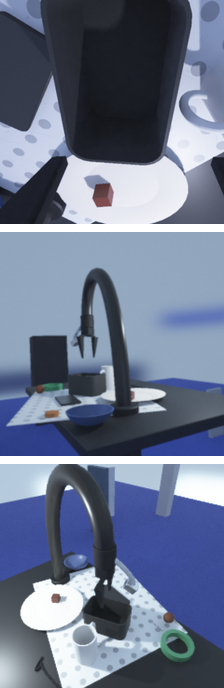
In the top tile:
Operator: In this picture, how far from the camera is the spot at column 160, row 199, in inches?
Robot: 13.5 inches
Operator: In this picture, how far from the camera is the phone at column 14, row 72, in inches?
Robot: 9.5 inches
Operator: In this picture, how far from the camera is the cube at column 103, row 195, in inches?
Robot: 12.7 inches
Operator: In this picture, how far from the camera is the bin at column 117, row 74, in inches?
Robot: 8.8 inches
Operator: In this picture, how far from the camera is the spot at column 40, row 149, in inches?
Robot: 12.7 inches
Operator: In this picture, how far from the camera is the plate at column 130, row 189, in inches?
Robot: 13.5 inches
